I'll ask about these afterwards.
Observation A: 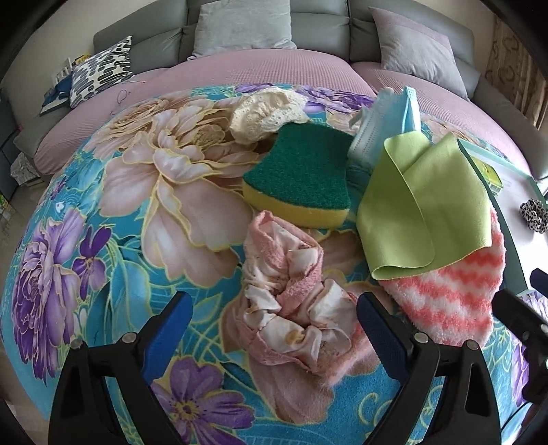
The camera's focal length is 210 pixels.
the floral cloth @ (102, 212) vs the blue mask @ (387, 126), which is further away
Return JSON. {"result": "floral cloth"}
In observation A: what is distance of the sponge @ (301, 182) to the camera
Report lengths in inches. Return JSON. {"result_in": 5.4}
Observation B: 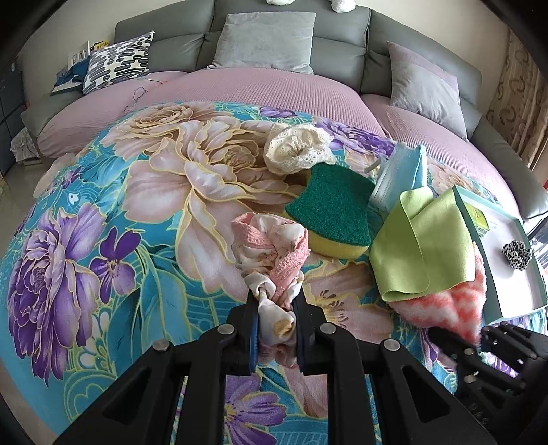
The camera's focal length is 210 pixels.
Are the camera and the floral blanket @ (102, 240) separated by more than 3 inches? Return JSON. {"result": true}
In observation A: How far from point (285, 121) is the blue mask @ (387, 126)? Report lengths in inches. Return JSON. {"result_in": 3.4}
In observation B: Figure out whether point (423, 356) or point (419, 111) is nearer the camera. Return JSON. {"result": "point (423, 356)"}
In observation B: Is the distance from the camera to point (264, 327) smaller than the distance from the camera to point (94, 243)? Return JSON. {"result": true}
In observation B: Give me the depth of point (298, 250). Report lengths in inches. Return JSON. {"result_in": 4.3}
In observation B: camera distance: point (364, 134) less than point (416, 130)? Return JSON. {"result": true}
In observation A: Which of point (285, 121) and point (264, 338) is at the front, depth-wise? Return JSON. {"result": "point (264, 338)"}
